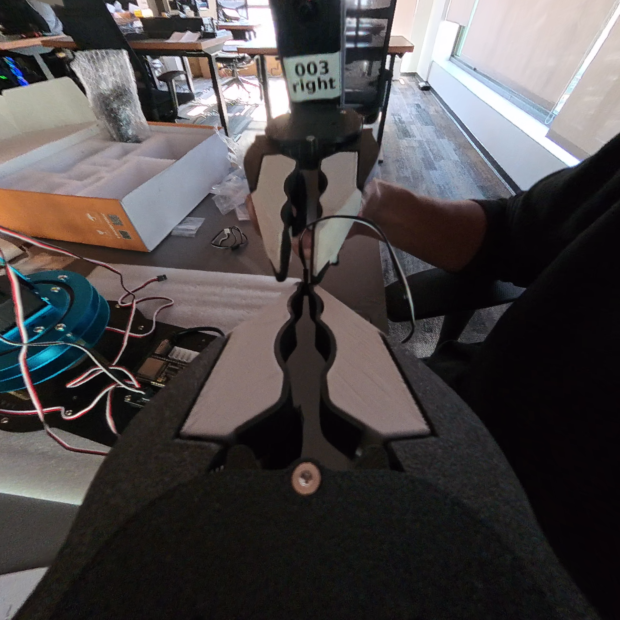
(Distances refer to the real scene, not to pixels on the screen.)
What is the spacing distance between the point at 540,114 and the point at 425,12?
385.5 cm

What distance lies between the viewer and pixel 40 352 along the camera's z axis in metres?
0.211

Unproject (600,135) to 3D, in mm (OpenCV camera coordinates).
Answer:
(1567, -941, 1405)

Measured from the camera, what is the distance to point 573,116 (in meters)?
1.574

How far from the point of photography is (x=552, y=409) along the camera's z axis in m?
0.229

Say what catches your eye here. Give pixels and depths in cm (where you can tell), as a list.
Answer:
- small circuit board (157, 365): 24.5 cm
- dark sleeve (536, 268)
- thin black-and-white wire (396, 265)

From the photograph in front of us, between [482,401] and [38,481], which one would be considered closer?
[38,481]

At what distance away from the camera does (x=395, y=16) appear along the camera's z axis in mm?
4273

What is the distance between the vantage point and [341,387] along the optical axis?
7.5 centimetres

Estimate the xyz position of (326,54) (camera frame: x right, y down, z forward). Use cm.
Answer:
(1.1, -16.9, 17.2)

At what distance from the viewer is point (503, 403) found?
0.892ft

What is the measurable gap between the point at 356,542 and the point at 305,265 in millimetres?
194

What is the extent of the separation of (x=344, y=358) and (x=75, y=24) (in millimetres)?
2720

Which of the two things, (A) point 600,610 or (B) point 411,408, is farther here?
(A) point 600,610

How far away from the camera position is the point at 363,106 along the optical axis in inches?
76.91

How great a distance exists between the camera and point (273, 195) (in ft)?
0.521

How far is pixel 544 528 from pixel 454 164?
2.831 metres

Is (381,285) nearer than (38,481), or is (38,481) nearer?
(38,481)
